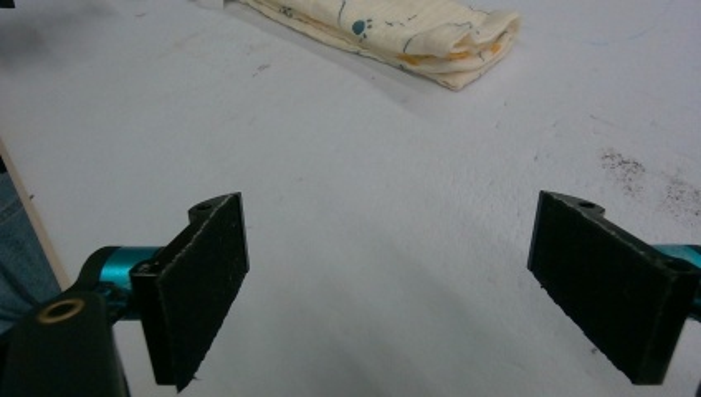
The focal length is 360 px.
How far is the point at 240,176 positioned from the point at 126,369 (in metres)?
0.10

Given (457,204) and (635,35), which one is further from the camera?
(635,35)

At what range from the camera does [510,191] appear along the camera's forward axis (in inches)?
6.39

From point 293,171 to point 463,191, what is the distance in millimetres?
86

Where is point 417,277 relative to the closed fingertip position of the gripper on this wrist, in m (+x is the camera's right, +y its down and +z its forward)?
(0.018, 0.025, 0.031)

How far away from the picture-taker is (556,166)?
0.548 feet

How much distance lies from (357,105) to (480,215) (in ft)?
0.33

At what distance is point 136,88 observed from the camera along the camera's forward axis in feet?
0.87

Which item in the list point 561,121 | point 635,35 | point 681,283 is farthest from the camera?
point 635,35

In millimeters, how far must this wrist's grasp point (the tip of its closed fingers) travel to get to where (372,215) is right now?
53

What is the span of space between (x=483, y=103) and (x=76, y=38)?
0.37 m

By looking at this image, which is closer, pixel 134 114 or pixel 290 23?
pixel 134 114

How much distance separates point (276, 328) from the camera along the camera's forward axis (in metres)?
0.14

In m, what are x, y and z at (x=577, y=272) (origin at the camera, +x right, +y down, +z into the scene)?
(0.053, 0.017, 0.083)

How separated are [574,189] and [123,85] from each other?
1.004 feet

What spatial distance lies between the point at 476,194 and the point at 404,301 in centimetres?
6.1

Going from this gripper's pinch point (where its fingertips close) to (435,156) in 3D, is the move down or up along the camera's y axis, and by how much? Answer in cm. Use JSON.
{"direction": "up", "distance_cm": 2.8}

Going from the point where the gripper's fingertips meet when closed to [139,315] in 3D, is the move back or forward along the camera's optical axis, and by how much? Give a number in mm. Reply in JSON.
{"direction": "back", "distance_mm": 46}

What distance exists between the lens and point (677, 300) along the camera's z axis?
62 millimetres

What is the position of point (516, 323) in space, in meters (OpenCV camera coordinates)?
(0.059, 0.045, 0.127)

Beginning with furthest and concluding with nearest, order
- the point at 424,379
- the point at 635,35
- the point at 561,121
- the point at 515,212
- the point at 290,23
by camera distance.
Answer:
1. the point at 290,23
2. the point at 635,35
3. the point at 561,121
4. the point at 515,212
5. the point at 424,379

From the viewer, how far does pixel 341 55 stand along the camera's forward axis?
0.827 feet

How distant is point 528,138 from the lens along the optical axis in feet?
0.59

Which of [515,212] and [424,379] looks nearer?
[424,379]

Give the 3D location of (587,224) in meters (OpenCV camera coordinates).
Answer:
(0.053, 0.006, 0.079)

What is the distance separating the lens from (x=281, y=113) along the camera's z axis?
0.727ft

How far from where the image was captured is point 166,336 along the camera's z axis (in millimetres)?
65
